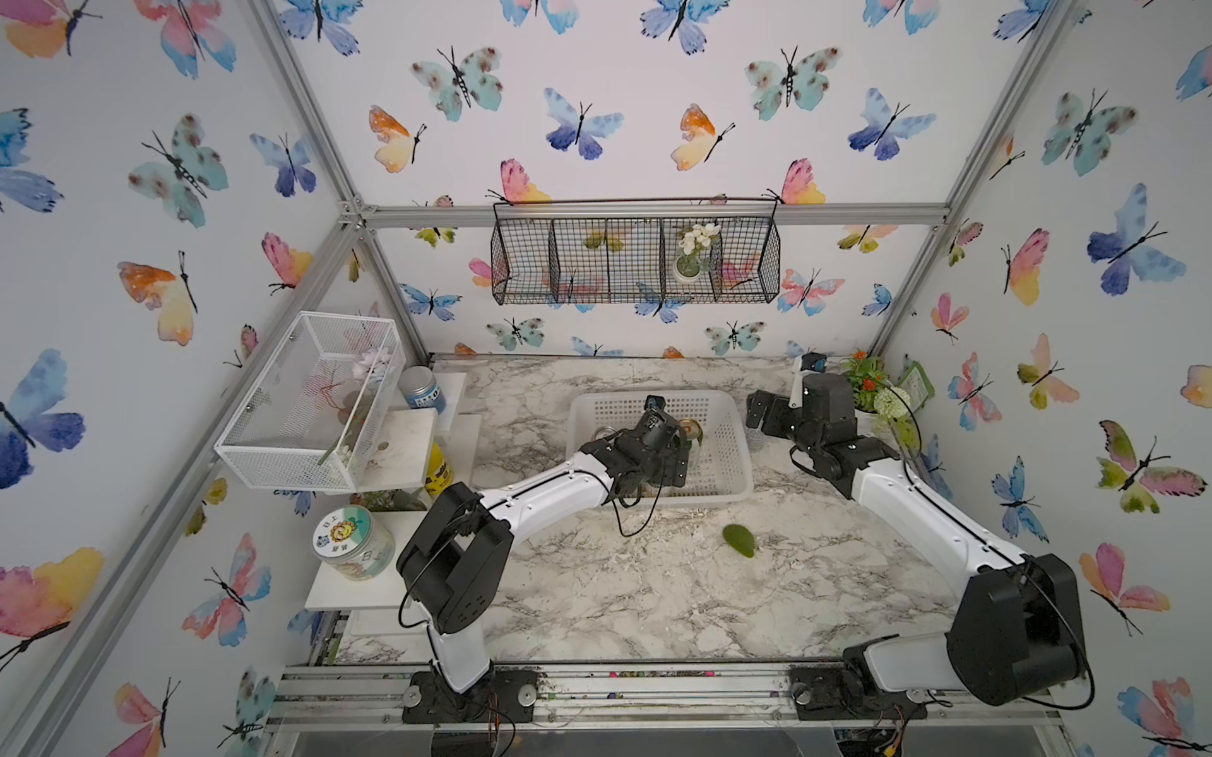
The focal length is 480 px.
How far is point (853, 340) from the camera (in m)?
1.23
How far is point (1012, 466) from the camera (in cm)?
82.7
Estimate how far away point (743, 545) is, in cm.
89.8
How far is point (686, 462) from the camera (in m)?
0.81
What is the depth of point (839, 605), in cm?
84.8
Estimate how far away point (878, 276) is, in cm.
108.1
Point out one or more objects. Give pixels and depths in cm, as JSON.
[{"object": "green leaf", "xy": [742, 540], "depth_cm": 91.1}, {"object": "green picture frame", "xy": [916, 381], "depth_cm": 110.4}, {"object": "white potted flower plant", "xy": [875, 399], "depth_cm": 96.2}]
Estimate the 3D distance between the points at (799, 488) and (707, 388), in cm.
32.2
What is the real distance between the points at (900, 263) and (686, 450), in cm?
68.8
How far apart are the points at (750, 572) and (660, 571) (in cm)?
16.7
